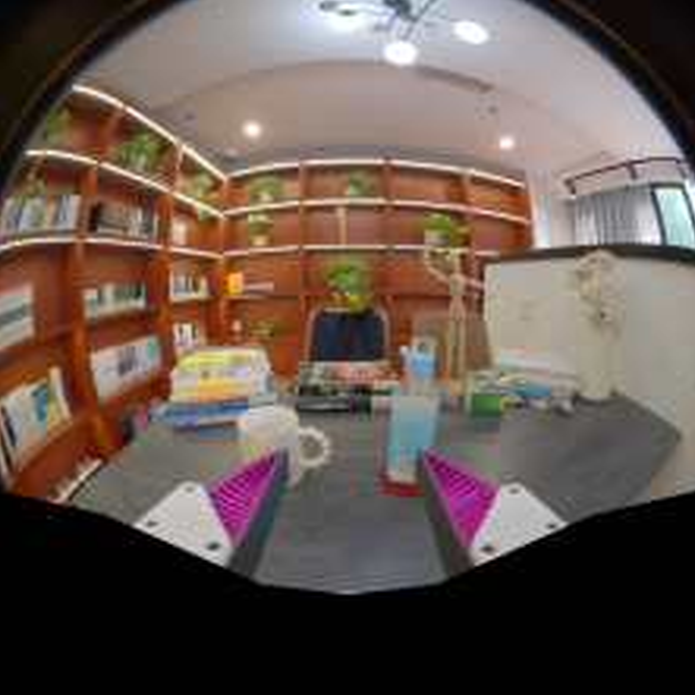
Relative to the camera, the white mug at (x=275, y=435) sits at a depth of 30 cm.
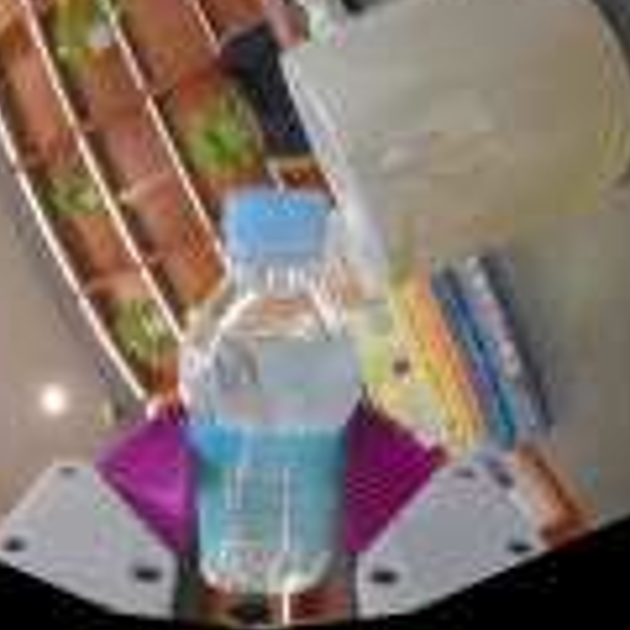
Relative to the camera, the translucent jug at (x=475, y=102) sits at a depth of 9 cm.
